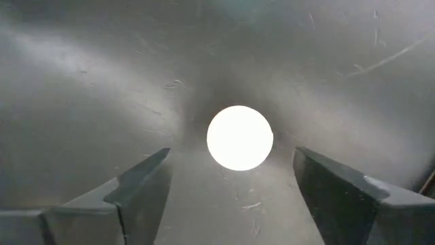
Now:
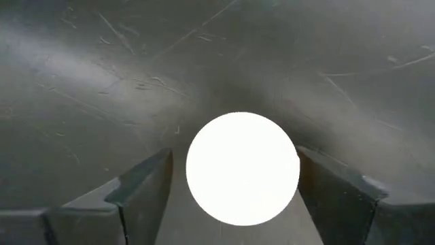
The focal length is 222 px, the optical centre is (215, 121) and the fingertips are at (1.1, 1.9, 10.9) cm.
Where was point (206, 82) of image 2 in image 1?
[210, 83]
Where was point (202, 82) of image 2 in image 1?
[207, 83]
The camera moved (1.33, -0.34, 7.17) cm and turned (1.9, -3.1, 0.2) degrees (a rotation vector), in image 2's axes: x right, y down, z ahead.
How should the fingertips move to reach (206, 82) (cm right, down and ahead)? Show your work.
In image 1: (210, 83)
Lens distortion: small
With the camera's turn undone = (210, 83) rotated by (-1.9, 3.1, -0.2) degrees = (222, 91)
Parallax in x = 222 - 206 = 16 px
Pixels from centre = 222 - 215 = 7 px
Depth = (focal length * move right - pixels from centre * move ahead) / parallax = (222 * 1.33 - 7 * 7.17) / 16 = (295.26 - 50.19) / 16 = 245.07 / 16 = 15.3 cm
Right of the camera = (x - centre x) * depth / focal length = (206 - 215) * 15.3 / 222 = -0.6 cm
Down from the camera = (y - centre y) * depth / focal length = (82 - 121) * 15.3 / 222 = -2.7 cm
Offset = (right, down, depth) - fingertips = (-0.6, -2.7, 15.3) - (1.1, 1.9, 10.9) = (-1.7, -4.6, 4.4) cm
If I closed now, would that point be between the fingertips? no
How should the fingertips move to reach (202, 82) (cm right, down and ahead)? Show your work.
In image 1: (207, 83)
Lens distortion: small
With the camera's turn undone = (207, 83) rotated by (-1.9, 3.1, -0.2) degrees = (219, 91)
Parallax in x = 219 - 202 = 17 px
Pixels from centre = 219 - 215 = 4 px
Depth = (focal length * move right - pixels from centre * move ahead) / parallax = (222 * 1.33 - 4 * 7.17) / 17 = (295.26 - 28.68) / 17 = 266.58 / 17 = 15.7 cm
Right of the camera = (x - centre x) * depth / focal length = (202 - 215) * 15.7 / 222 = -0.9 cm
Down from the camera = (y - centre y) * depth / focal length = (82 - 121) * 15.7 / 222 = -2.8 cm
Offset = (right, down, depth) - fingertips = (-0.9, -2.8, 15.7) - (1.1, 1.9, 10.9) = (-2.0, -4.7, 4.8) cm
If I closed now, would that point be between the fingertips? no
